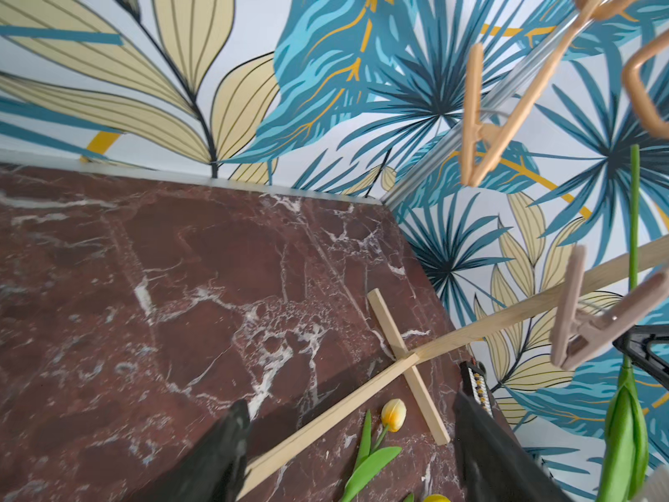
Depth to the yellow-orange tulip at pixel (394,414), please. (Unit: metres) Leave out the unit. 0.414
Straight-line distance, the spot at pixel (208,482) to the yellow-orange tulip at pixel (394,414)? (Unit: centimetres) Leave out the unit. 40.4
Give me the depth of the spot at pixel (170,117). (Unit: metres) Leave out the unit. 0.381
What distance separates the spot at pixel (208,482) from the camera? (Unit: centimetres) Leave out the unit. 7.0
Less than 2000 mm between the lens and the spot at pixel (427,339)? yes
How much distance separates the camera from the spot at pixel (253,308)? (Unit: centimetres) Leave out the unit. 39.6
